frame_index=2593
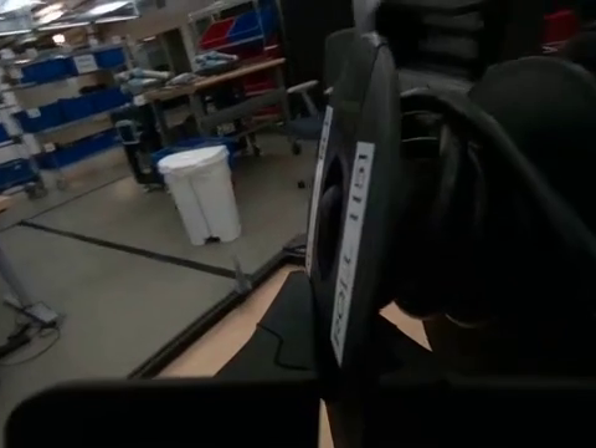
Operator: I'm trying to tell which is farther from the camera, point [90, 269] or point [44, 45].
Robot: Point [44, 45]
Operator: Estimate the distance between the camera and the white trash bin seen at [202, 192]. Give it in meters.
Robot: Around 2.58 metres
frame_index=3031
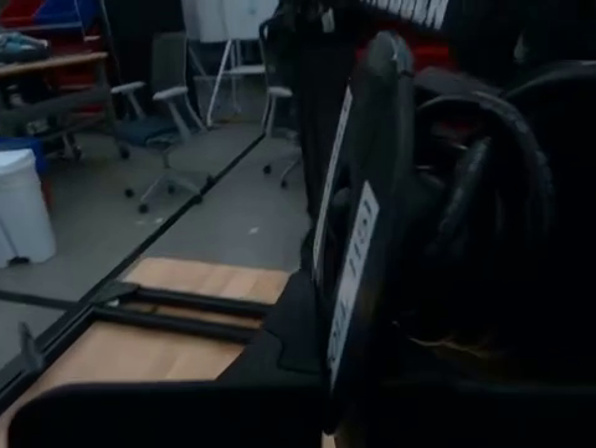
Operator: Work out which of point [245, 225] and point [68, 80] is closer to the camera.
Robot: Point [245, 225]
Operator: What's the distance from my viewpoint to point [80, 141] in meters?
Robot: Around 4.50 metres
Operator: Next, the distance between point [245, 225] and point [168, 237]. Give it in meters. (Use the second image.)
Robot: Around 0.48 metres
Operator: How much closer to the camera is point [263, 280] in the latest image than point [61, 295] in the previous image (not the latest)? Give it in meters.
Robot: 1.80 metres
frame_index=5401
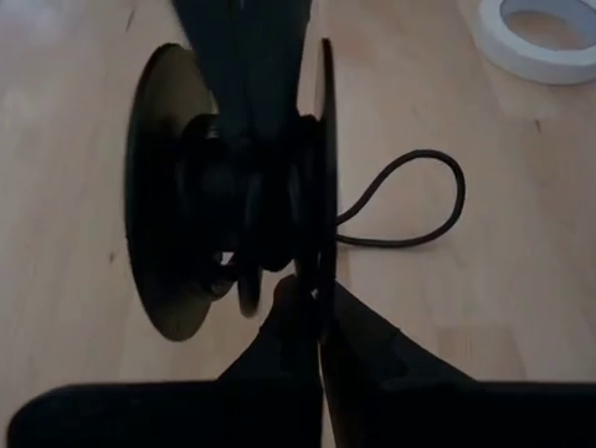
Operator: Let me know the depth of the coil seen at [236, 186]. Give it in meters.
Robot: Around 0.10 metres
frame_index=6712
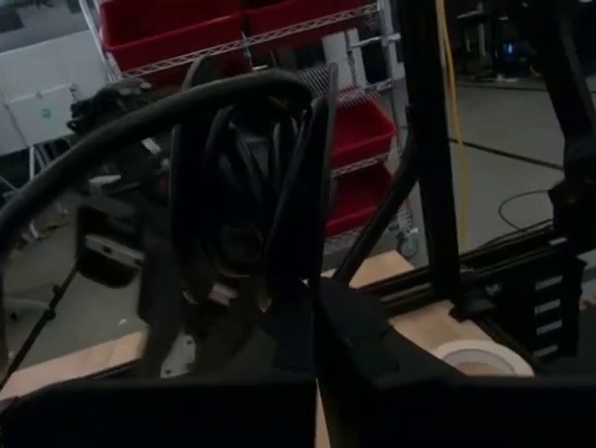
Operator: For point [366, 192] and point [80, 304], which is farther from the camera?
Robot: Point [80, 304]
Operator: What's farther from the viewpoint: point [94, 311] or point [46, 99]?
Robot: Point [46, 99]
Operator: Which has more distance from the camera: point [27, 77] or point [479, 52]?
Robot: Point [479, 52]
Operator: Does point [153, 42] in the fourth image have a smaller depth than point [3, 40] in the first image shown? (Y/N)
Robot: Y
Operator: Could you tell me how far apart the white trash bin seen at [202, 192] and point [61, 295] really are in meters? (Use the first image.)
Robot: Around 1.11 metres
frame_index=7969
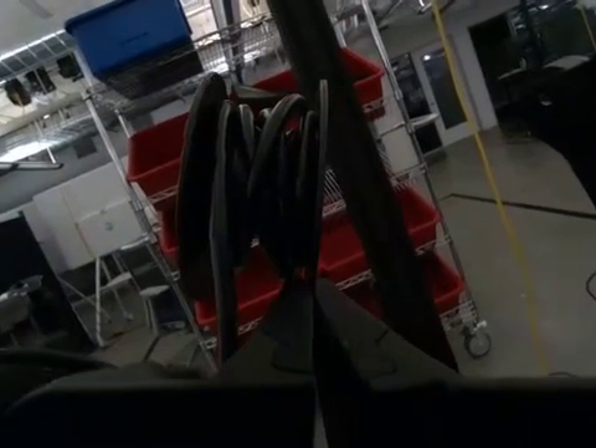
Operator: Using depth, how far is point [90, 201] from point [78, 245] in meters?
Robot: Around 0.50 metres
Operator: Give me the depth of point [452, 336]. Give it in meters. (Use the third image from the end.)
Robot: Around 0.23 metres
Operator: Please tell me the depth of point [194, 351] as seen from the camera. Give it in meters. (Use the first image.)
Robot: Around 0.58 metres
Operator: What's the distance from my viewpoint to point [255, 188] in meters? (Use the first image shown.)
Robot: Around 3.63 metres
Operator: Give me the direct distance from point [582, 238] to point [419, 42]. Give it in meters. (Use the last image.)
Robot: Around 3.04 metres
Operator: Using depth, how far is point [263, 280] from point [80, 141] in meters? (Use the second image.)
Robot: Around 4.64 metres
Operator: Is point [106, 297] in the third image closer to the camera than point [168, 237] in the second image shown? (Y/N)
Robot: Y
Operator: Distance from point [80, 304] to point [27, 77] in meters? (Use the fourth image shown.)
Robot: Around 2.62 metres
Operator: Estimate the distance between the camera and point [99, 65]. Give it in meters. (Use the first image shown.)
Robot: Around 5.06 metres
